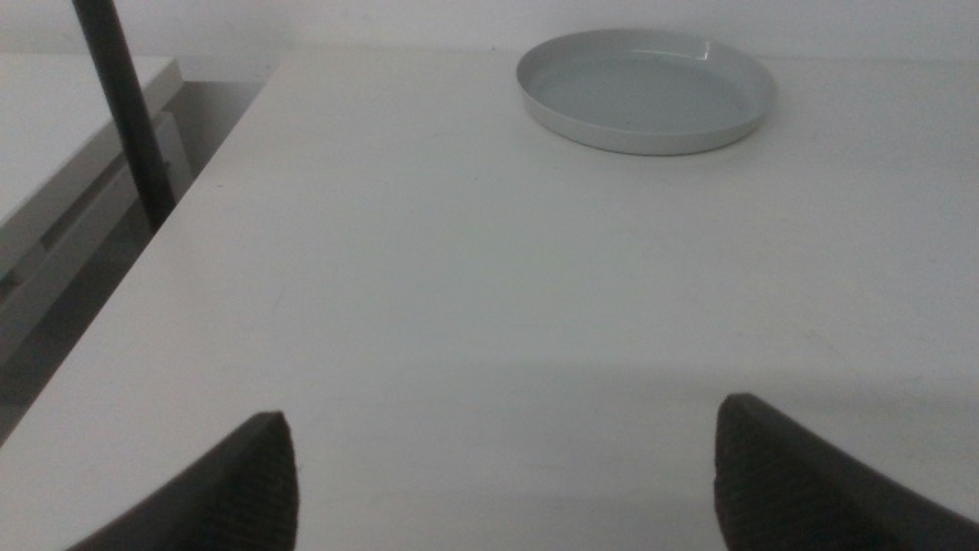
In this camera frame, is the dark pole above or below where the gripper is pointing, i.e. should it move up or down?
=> up
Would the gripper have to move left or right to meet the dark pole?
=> left
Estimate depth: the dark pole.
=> 37.1 cm
